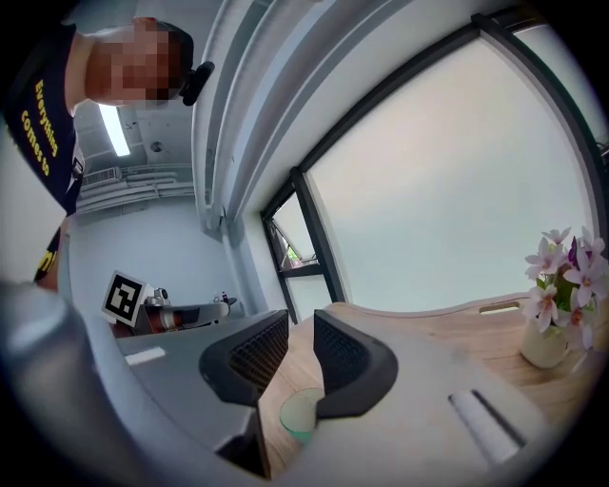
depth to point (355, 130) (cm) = 77
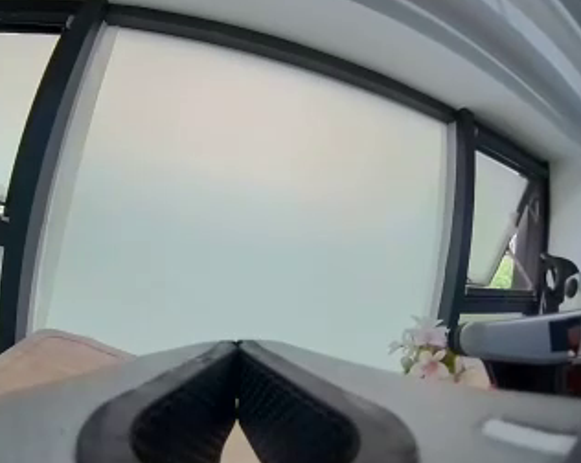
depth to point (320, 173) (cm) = 104
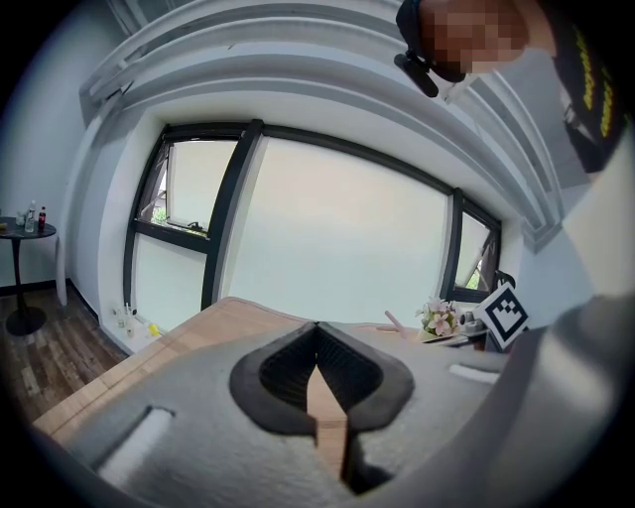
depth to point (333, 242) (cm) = 94
